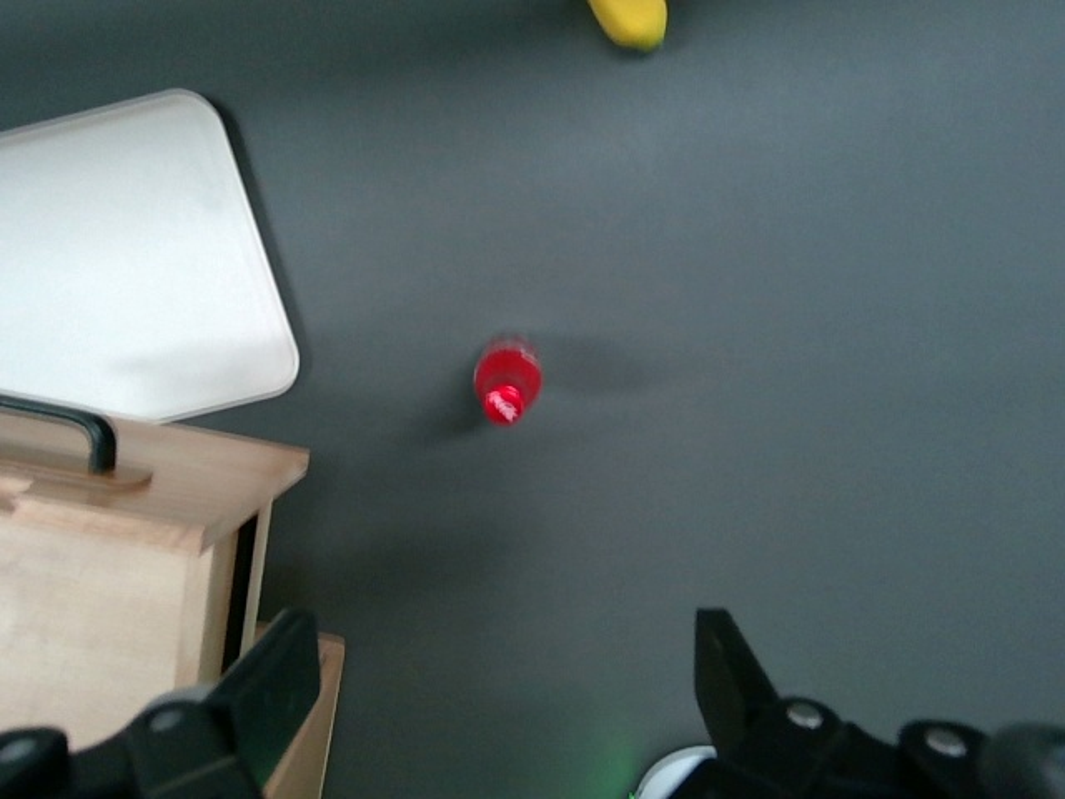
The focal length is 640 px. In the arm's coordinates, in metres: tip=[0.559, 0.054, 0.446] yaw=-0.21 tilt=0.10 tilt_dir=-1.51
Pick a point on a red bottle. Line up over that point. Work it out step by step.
Red bottle: at (508, 378)
Going straight down, the gripper lands at: (516, 382)
Offset right in the image ≈ -0.006 m
Offset up in the image ≈ 0.002 m
Image right, in the arm's axes = (cos(yaw), sin(yaw)) = (cos(-0.21), sin(-0.21)) = (0.978, -0.208)
Image up, in the arm's axes = (-sin(yaw), cos(yaw)) = (0.208, 0.978)
Move = offset right * image right + offset up * image up = -0.006 * (0.978, -0.208) + 0.002 * (0.208, 0.978) = (-0.005, 0.003) m
Target = tip + move = (0.559, 0.054) + (-0.005, 0.003) = (0.554, 0.057) m
Distance to move = sqrt((-0.005)^2 + 0.003^2) = 0.006 m
Lined up before the move (within 0.02 m)? 0.006 < 0.02, so yes
